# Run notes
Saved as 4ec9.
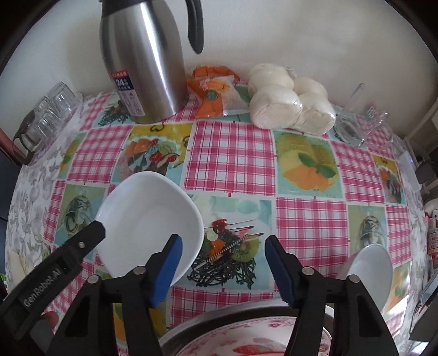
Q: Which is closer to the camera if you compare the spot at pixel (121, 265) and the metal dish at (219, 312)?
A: the metal dish at (219, 312)
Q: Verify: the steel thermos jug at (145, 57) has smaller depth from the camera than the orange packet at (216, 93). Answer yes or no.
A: yes
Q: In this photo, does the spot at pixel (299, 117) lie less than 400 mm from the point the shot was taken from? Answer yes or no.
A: yes
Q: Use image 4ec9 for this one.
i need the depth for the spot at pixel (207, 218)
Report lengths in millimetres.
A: ~205 mm
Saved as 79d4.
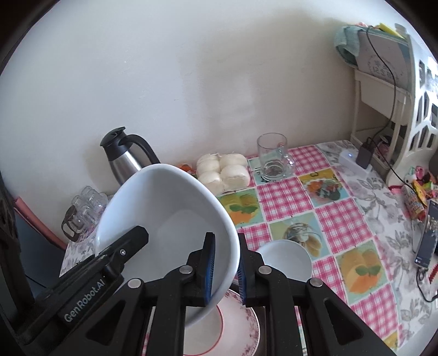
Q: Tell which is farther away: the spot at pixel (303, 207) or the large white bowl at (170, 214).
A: the spot at pixel (303, 207)
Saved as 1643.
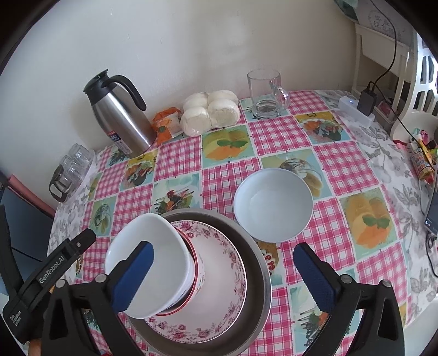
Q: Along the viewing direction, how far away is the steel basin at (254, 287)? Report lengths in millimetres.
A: ~175 mm
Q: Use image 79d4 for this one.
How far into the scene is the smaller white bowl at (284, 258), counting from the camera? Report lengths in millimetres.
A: ~290 mm
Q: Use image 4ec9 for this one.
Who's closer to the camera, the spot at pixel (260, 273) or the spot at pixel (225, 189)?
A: the spot at pixel (260, 273)
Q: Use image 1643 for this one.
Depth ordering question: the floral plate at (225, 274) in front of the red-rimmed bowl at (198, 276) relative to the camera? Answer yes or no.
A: no
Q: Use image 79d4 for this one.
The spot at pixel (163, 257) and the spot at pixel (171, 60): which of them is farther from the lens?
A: the spot at pixel (171, 60)
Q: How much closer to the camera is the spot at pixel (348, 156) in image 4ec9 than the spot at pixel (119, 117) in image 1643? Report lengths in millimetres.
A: 105 mm
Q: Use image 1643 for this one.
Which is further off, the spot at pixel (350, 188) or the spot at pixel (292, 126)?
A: the spot at pixel (292, 126)
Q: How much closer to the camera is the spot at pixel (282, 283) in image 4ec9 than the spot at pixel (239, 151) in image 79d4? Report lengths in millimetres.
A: 505 mm
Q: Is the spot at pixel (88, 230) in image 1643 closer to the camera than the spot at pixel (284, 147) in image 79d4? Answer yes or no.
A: yes
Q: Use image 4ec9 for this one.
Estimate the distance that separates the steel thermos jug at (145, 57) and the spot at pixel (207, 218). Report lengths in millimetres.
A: ~236 mm
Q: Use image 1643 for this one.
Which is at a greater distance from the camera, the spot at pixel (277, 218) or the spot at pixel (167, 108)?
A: the spot at pixel (167, 108)
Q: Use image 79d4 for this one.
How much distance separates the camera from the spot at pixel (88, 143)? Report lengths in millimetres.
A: ~480 mm
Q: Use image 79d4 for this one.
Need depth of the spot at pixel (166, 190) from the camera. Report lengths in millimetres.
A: ~131 mm
